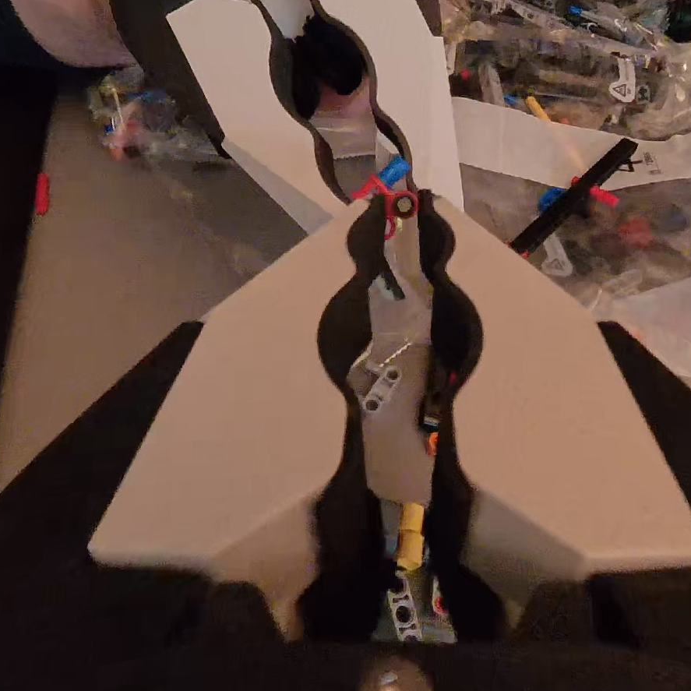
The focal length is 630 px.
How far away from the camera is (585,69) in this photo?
0.320 meters

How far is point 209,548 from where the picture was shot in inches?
2.71

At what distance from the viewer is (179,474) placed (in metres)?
0.076

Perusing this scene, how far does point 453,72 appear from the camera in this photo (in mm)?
316

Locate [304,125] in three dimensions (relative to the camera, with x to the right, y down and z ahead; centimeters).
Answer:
(-1.1, -6.2, 16.7)

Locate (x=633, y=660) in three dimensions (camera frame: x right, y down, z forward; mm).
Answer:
(24, 25, 54)

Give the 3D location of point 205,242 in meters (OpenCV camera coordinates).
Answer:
(-0.064, -0.051, 0.297)

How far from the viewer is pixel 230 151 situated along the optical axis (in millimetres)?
173

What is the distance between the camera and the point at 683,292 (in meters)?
0.273

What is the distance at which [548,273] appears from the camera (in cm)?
28.8

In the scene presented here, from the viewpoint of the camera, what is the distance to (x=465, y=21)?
359mm

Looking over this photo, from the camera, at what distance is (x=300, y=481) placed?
74mm
